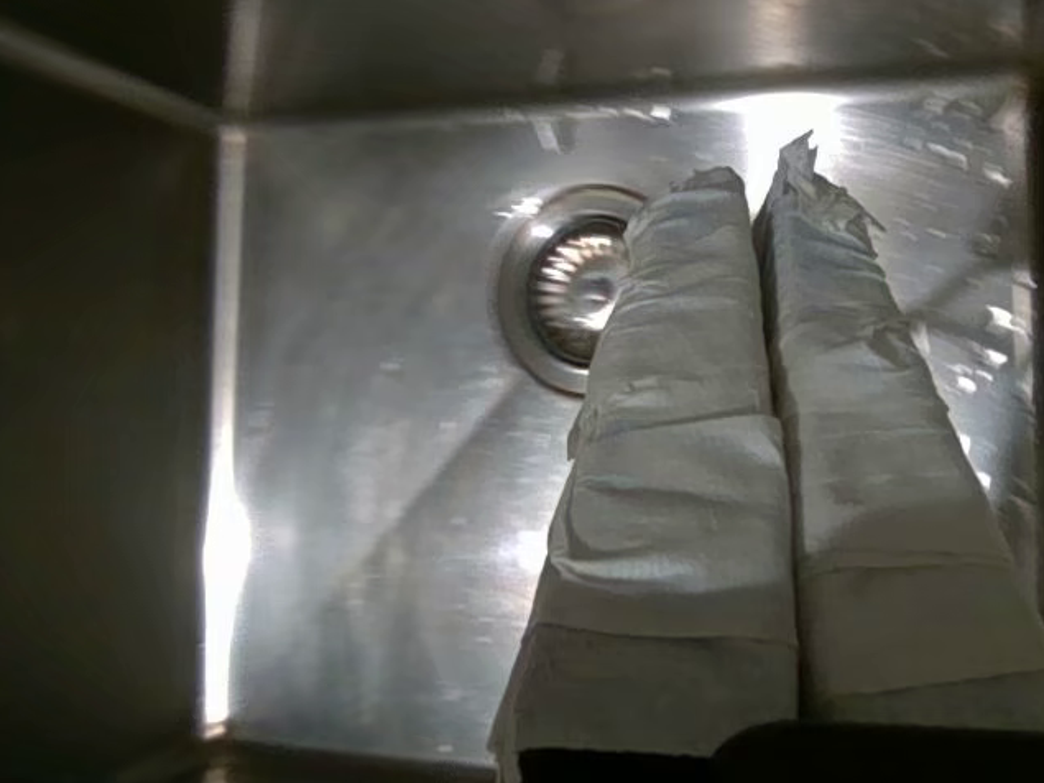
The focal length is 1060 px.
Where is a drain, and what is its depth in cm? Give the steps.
Position in the image: (566, 250)
Endpoints: (524, 366), (590, 185)
Size in pixels = sqrt((590 - 524)^2 + (366 - 185)^2) = 193 px
True size ≈ 10.7 cm
Distance from the camera = focal length * true size / size in pixels = 1060 * 10.7 / 193 = 58.8 cm
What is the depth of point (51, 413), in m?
0.521
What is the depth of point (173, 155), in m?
0.601
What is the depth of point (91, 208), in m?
0.544
